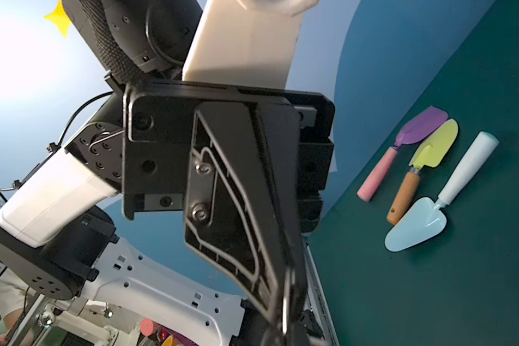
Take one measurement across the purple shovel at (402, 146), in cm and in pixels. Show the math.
Real size ≈ 20.0 cm
Edge pixels: (357, 193), (438, 109)
Size in pixels = √((438 - 357)² + (193 - 109)²) = 117 px
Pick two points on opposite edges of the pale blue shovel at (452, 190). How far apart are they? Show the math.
Real size ≈ 18.9 cm
Edge pixels: (396, 251), (497, 142)
Size in pixels = √((497 - 396)² + (251 - 142)²) = 149 px
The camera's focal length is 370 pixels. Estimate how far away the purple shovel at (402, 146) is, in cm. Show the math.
Depth = focal length · real size / size in pixels = 370 · 20.0 / 117 = 63.2 cm
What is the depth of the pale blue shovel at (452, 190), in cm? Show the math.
Depth = focal length · real size / size in pixels = 370 · 18.9 / 149 = 46.9 cm
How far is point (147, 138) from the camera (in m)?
0.153
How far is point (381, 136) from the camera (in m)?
0.781
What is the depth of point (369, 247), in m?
0.603
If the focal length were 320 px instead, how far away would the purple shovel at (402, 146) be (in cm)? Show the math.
Depth = focal length · real size / size in pixels = 320 · 20.0 / 117 = 54.7 cm
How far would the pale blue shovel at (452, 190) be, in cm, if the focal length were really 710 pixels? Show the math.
Depth = focal length · real size / size in pixels = 710 · 18.9 / 149 = 90.1 cm
